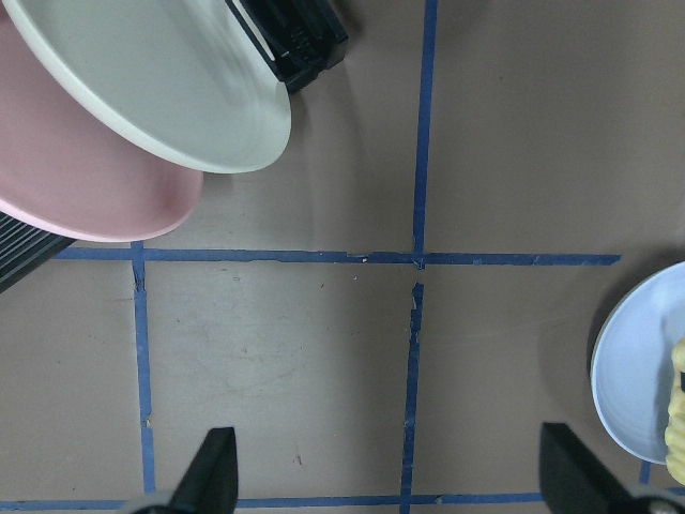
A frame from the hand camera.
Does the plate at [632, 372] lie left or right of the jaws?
Right, judging by the image.
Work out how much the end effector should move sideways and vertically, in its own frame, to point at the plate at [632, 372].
It's 26 cm to the right and 9 cm down.
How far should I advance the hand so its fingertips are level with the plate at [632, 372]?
About 31 cm.
